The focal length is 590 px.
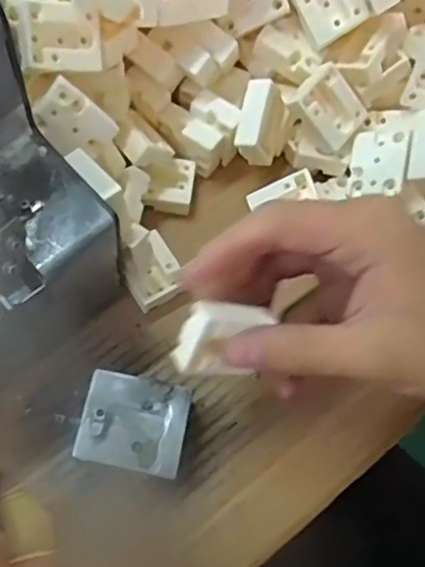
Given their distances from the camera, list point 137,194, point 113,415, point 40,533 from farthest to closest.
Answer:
point 137,194 > point 113,415 > point 40,533

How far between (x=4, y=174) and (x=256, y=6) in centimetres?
16.0

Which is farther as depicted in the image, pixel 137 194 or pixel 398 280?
pixel 137 194

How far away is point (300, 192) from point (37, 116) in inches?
5.63

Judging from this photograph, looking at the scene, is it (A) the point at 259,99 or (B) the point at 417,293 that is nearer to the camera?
(B) the point at 417,293

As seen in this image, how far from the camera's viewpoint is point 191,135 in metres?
0.330

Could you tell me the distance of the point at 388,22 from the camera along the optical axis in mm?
327

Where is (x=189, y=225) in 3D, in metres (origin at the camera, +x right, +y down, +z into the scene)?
(-0.014, -0.031, 0.341)

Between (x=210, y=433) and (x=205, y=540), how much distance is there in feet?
0.169

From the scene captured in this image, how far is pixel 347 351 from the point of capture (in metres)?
0.226

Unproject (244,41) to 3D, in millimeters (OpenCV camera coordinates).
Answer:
(15, -128, 341)

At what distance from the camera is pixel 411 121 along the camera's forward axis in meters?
0.322

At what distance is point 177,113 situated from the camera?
334mm

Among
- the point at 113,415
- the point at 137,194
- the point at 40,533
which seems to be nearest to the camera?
the point at 40,533

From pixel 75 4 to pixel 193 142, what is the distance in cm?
9.2

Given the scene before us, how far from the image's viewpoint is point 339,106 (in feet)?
1.076

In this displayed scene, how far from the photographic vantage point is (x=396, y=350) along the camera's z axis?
0.733 feet

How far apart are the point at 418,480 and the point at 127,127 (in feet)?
1.134

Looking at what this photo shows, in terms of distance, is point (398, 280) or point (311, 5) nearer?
point (398, 280)

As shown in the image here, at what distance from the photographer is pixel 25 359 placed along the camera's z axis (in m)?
0.295

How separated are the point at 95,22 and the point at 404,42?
0.522 feet

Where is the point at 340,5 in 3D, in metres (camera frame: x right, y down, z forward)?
(0.061, -0.135, 0.322)

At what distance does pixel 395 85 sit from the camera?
333 mm
